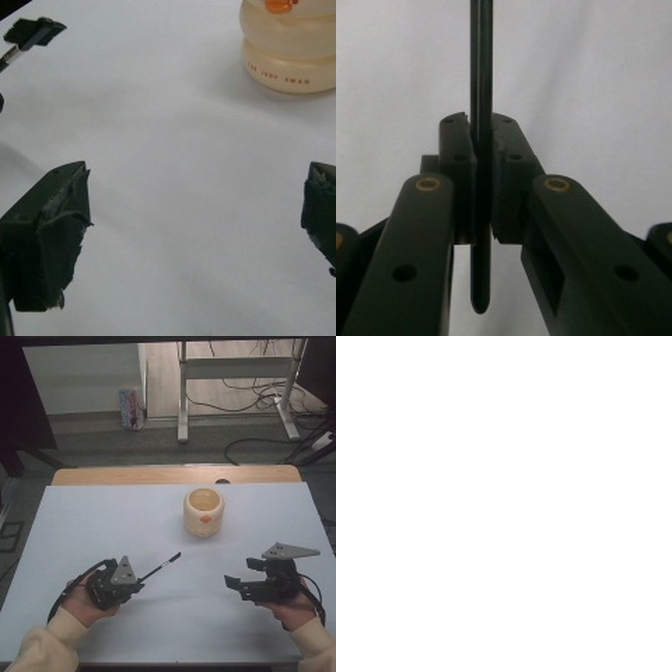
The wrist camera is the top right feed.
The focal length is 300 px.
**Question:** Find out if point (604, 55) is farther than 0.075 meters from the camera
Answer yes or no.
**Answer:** yes

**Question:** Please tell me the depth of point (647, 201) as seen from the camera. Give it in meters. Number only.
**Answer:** 0.152

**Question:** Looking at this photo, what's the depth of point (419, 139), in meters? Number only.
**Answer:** 0.159

